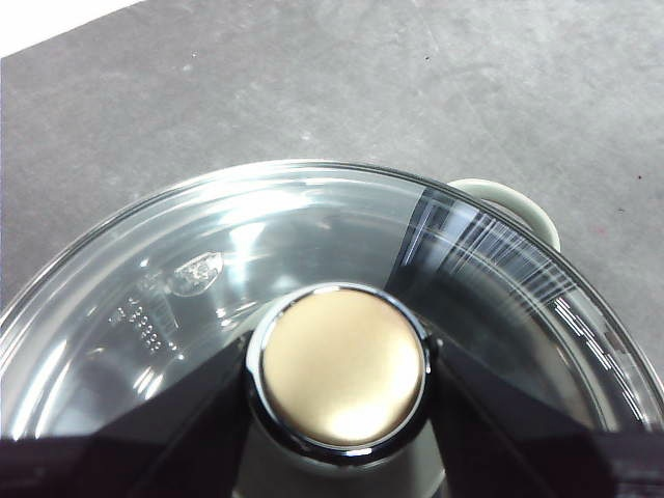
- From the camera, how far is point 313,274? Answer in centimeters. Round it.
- 21cm
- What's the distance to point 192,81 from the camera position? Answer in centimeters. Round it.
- 47cm
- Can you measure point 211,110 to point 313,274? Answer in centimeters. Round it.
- 29cm
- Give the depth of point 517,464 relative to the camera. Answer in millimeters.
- 80mm
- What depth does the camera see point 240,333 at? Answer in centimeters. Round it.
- 20cm
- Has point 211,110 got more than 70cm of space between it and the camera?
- no
